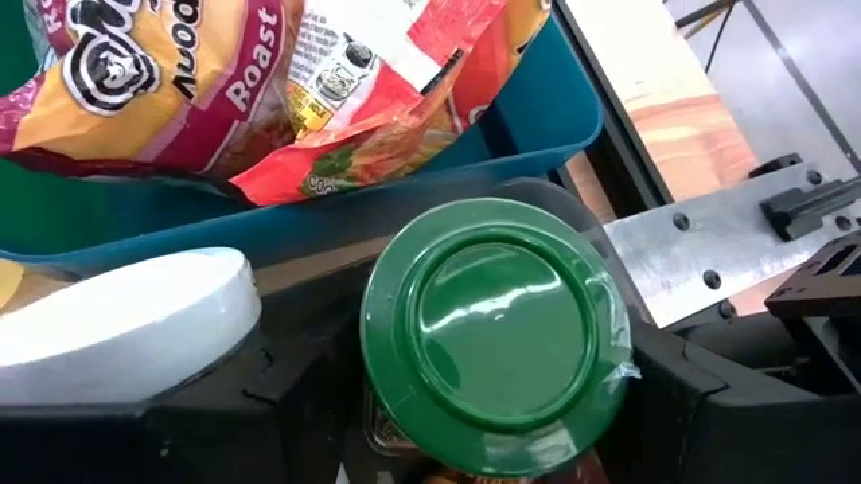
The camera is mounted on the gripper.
Q1. For my depth test, please say which of the blue bin at (x=402, y=188) and the green lid at (x=491, y=330) is the farther object.
A1. the blue bin

Q2. From this photo, how wide is the green lid at (x=491, y=330)?
A2. 47 mm

Q3. I want to know how far the green lid at (x=491, y=330) is from the blue bin at (x=402, y=188).
A3. 68 mm

